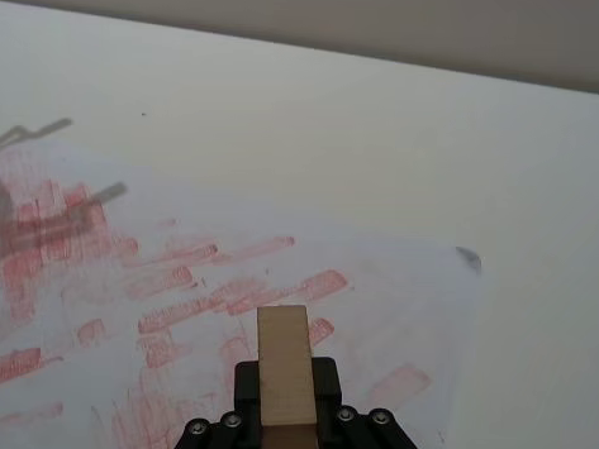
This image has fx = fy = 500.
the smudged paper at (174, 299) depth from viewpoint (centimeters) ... 23
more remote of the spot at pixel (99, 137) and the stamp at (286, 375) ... spot at pixel (99, 137)
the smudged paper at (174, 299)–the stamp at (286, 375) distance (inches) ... 4
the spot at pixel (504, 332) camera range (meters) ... 0.22
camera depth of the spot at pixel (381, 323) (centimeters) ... 22
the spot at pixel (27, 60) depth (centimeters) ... 39
